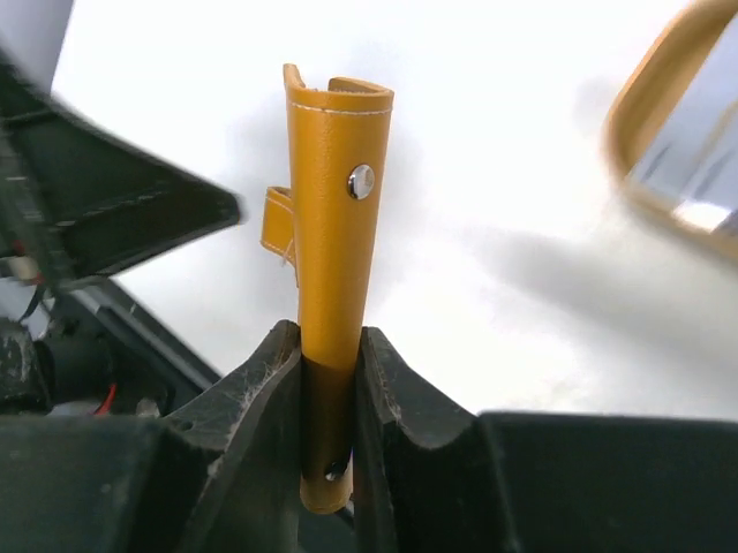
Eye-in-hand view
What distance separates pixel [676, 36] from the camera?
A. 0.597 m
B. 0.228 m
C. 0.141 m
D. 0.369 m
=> B.
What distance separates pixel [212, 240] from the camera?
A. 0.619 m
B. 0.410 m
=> B.
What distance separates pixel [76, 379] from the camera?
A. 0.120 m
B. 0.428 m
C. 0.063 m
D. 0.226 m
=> B.
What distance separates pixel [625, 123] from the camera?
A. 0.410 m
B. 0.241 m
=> B.
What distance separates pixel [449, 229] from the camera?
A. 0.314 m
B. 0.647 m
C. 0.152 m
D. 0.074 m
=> A.
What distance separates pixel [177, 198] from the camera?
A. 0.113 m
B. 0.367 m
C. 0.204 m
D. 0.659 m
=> C.
